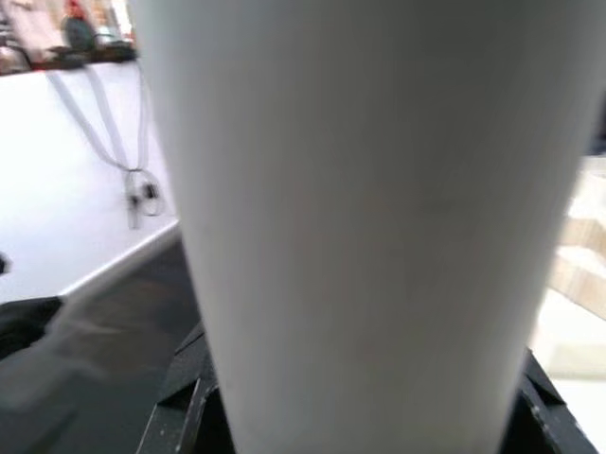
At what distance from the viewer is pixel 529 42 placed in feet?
0.126

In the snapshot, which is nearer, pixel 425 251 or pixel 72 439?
pixel 425 251

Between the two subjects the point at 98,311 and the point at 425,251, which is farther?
the point at 98,311

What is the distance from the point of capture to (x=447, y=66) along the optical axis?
1.50 inches

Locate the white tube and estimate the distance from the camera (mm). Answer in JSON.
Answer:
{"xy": [370, 218], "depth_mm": 44}

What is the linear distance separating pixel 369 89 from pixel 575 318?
31.0 centimetres

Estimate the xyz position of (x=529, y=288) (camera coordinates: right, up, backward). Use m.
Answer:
(0.032, -0.009, -0.054)

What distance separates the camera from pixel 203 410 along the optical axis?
0.063 meters

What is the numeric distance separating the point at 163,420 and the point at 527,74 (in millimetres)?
71

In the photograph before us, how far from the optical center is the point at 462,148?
41 millimetres

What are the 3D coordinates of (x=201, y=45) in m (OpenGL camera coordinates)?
(-0.011, 0.019, -0.041)

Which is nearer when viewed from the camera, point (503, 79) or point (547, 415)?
point (503, 79)

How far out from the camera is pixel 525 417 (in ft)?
0.211

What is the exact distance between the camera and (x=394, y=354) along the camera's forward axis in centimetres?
5.1

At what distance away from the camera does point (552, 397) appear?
6.6 cm

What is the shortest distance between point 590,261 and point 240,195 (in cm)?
37.2

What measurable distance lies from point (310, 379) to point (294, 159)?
0.105ft

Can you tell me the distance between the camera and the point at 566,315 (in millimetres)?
276
